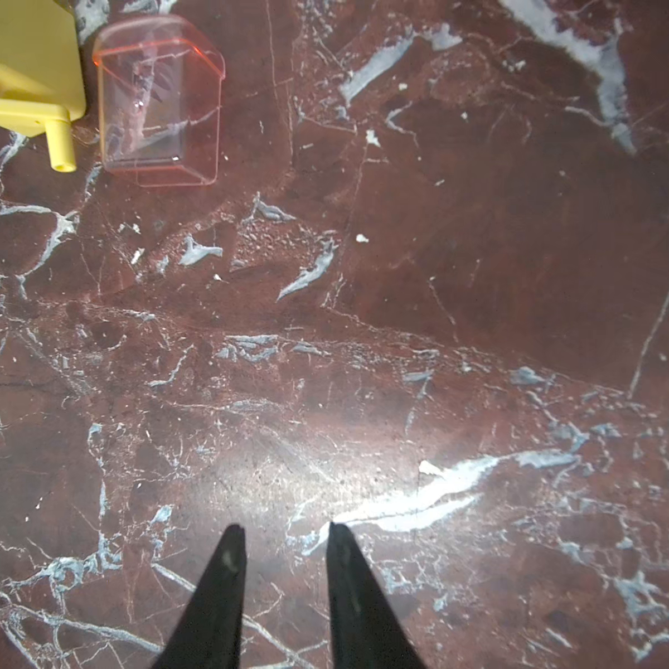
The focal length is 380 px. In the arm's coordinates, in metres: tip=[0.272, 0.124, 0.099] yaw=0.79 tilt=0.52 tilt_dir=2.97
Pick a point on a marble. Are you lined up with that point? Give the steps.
Marble: at (469, 330)
Going straight down, the gripper lands at: (345, 435)
Gap right in the image ~ 0.053 m
Gap up in the image ~ 0.048 m
Image right, in the arm's axes = (cos(yaw), sin(yaw)) = (cos(0.79), sin(0.79)) = (0.704, 0.710)
Image up, in the arm's axes = (-sin(yaw), cos(yaw)) = (-0.710, 0.704)
Move = gap right * image right + gap up * image up = 0.053 * (0.704, 0.710) + 0.048 * (-0.710, 0.704) = (0.003, 0.071) m
New position = tip + move = (0.272, 0.124) + (0.003, 0.071) = (0.275, 0.195) m
Length of the move = sqrt(0.003**2 + 0.071**2) = 0.071 m
Lined up (within 0.02 m)? 0.071 >= 0.02, so no
